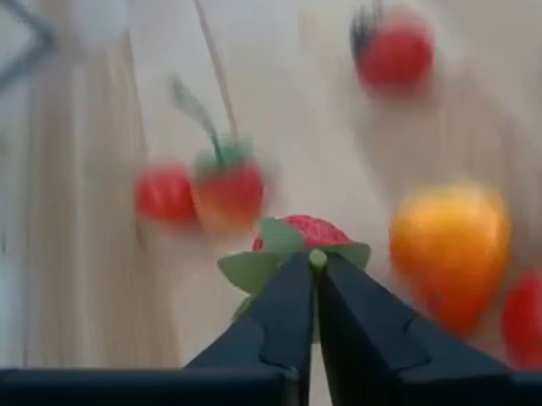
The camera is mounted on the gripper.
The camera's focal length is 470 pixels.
What depth does the camera see the point at (x=456, y=273) at? (in millimeters) Digits only.
Answer:
110
Along the viewing direction, how far away is the small orange round fruit at (x=450, y=242)? (in millimeters) Digits only.
Answer:
111
Tell me whether the point at (x=2, y=51) is closer to the camera than the point at (x=81, y=240). Answer yes or no.
Answer:
no
Tell me how far into the scene the point at (x=166, y=101) sits, measured from the camera. (in millimeters) Digits only.
Answer:
226
distance camera the point at (x=15, y=285)
(in millimeters) Digits only.
Answer:
224
If I drew a straight line from the small orange round fruit at (x=450, y=242) to the point at (x=320, y=143), how long would it be? (in millimeters) Digits only.
Answer:
75
In terms of depth, which comes first from the camera: the point at (x=23, y=223) or the point at (x=320, y=143)?
Answer:
point at (x=320, y=143)
what is distance between the point at (x=2, y=51) and the point at (x=81, y=240)
(in millimeters) Digits only.
Answer:
213
